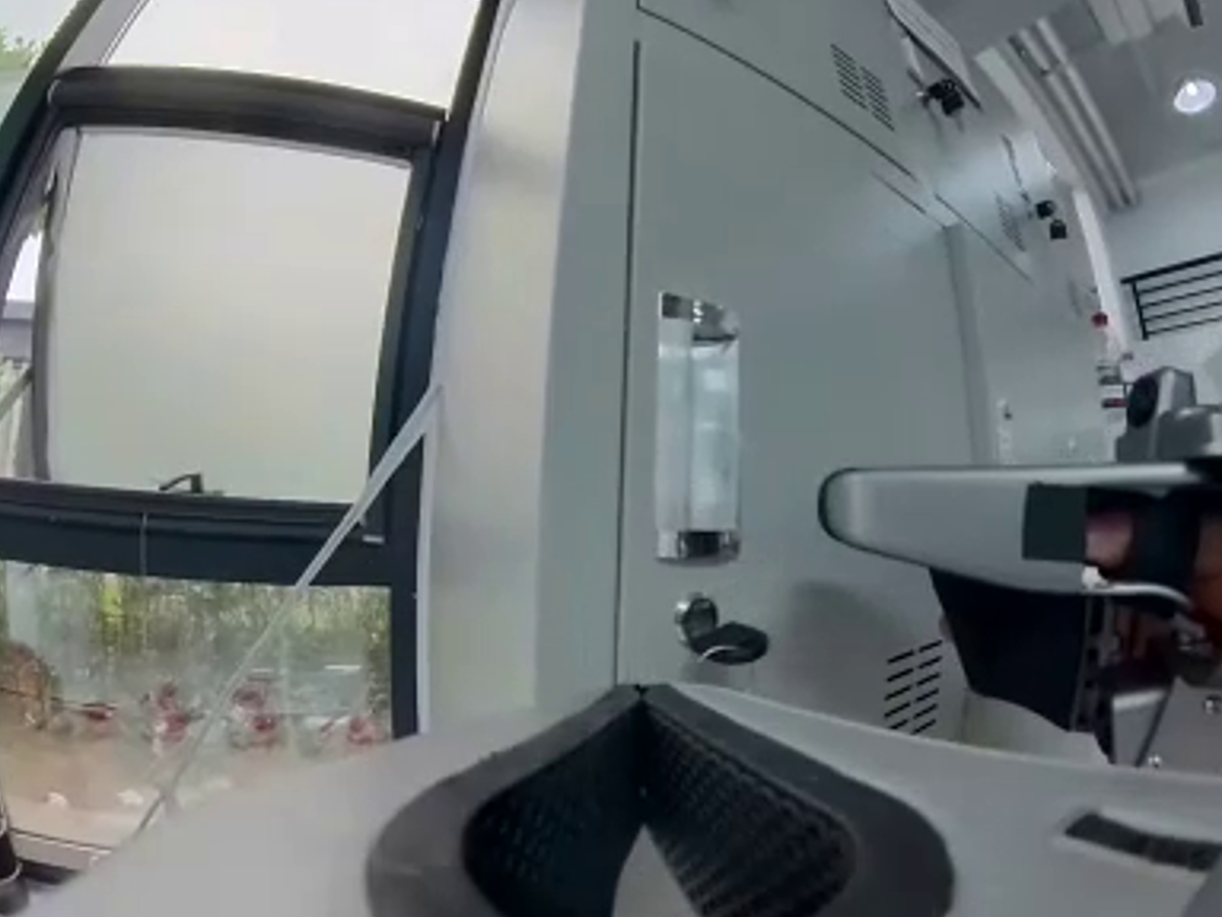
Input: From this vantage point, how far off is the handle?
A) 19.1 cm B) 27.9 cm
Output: A
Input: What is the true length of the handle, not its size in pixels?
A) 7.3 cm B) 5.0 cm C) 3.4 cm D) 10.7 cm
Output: D
